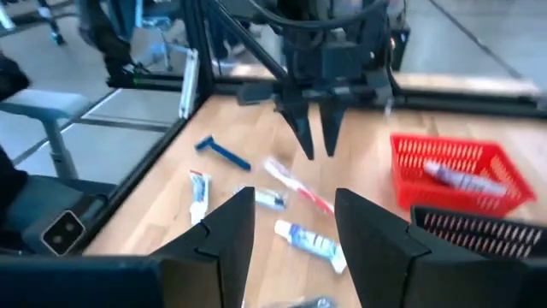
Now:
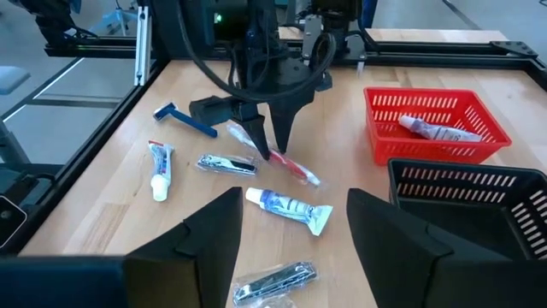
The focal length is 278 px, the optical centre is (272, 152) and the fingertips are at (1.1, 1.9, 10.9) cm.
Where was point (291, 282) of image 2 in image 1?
out of view
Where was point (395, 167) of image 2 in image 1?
[417, 212]
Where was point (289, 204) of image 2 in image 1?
[315, 240]
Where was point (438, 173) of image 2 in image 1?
[460, 221]
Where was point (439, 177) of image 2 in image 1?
[462, 226]
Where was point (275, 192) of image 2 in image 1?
[302, 228]
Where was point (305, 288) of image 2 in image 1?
out of view
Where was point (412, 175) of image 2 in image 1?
[434, 222]
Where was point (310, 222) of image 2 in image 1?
[334, 259]
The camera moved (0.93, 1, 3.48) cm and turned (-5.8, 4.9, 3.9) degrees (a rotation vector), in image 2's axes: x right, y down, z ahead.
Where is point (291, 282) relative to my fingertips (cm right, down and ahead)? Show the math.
Same point in image 1: out of view, so can't triangulate
Depth ≈ 26.1 cm
Right of the camera = (x - centre x) · depth / focal length = (291 - 272) · 26.1 / 278 = 1.8 cm
Down from the camera = (y - centre y) · depth / focal length = (282 - 152) · 26.1 / 278 = 12.2 cm
Offset = (right, down, depth) - fingertips = (1.8, 12.2, 26.1) - (1.1, 1.9, 10.9) = (0.7, 10.3, 15.2) cm
Between the fingers? no
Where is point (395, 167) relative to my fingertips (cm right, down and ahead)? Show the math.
Same point in image 1: (417, 212)
Lens distortion: small
Corrected for the turn = (417, 212) rotated by (5.8, -4.9, -3.9) degrees = (389, 173)
Shift in x = 389 - 395 = -6 px, too small to triangulate
Depth ≈ 30.3 cm
Right of the camera = (x - centre x) · depth / focal length = (395 - 272) · 30.3 / 278 = 13.4 cm
Down from the camera = (y - centre y) · depth / focal length = (167 - 152) · 30.3 / 278 = 1.6 cm
Offset = (right, down, depth) - fingertips = (13.4, 1.6, 30.3) - (1.1, 1.9, 10.9) = (12.3, -0.3, 19.4) cm
Between the fingers? no
